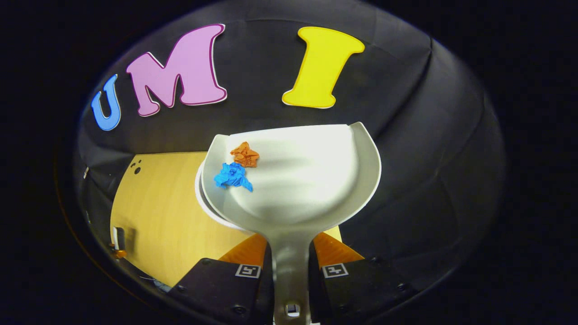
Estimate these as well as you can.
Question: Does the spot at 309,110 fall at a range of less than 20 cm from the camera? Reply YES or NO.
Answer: NO

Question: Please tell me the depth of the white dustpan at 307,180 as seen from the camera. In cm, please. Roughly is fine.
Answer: 17 cm

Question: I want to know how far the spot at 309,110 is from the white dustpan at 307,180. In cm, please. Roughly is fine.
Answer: 34 cm

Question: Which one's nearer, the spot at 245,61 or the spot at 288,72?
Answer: the spot at 245,61

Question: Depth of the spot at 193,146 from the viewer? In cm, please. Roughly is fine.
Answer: 54 cm

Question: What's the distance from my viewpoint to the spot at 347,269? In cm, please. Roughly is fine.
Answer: 6 cm

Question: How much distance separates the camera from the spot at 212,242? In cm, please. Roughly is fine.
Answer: 34 cm

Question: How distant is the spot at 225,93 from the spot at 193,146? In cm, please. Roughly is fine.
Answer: 35 cm

